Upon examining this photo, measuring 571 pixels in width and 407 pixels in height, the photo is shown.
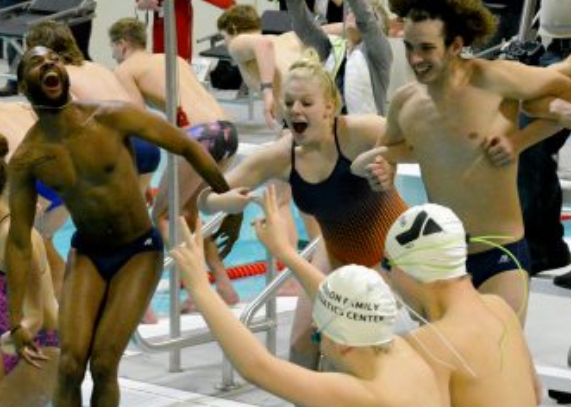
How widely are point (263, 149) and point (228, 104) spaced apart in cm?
1148

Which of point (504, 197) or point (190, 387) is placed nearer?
point (504, 197)

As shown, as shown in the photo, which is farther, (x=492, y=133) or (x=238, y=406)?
(x=238, y=406)

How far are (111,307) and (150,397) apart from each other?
2.05 m

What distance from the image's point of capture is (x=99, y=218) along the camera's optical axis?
5.52 meters

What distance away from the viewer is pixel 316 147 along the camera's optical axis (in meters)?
5.95

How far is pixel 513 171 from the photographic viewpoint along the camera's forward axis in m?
5.80

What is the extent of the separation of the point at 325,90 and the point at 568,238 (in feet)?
17.8

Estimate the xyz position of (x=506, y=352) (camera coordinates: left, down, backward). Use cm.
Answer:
(-55, 37, -392)

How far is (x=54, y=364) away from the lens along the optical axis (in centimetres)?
617

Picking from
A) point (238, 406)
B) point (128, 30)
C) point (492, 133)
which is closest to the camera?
point (492, 133)

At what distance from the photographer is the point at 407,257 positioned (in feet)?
13.2

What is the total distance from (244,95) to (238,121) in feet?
2.95

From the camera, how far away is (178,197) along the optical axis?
6846 mm

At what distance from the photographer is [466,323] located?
12.9 ft

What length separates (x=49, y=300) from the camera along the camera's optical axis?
20.0 feet

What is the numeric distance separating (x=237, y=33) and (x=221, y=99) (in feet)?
25.1

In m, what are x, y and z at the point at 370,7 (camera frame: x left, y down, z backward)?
(-0.45, -1.05, -8.51)

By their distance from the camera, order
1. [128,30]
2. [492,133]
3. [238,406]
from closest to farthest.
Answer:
[492,133] < [238,406] < [128,30]

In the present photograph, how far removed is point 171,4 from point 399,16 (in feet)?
3.73

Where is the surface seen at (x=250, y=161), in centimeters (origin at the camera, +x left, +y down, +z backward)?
(13, -16, -611)

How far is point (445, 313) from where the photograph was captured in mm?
3994

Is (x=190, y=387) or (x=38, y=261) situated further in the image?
(x=190, y=387)
